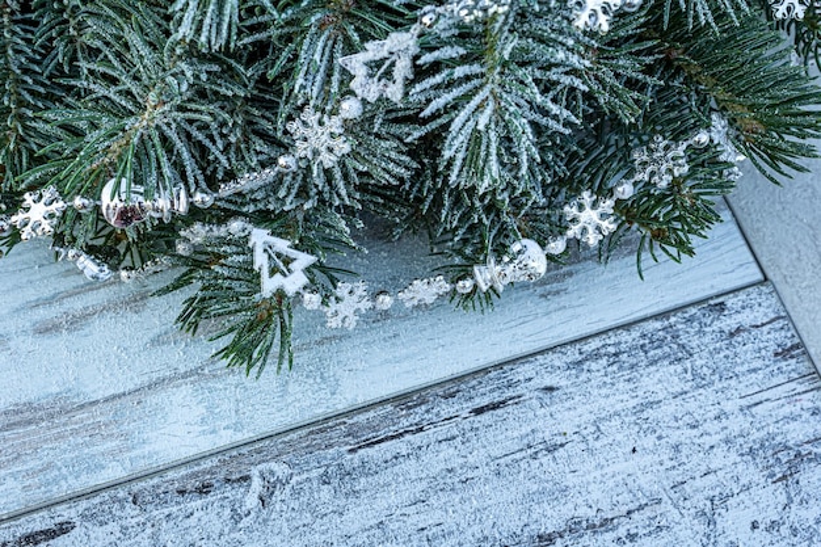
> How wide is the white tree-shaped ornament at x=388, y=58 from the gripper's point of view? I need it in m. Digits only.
0.026
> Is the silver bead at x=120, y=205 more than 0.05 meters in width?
no
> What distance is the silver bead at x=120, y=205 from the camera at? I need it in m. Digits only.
0.564
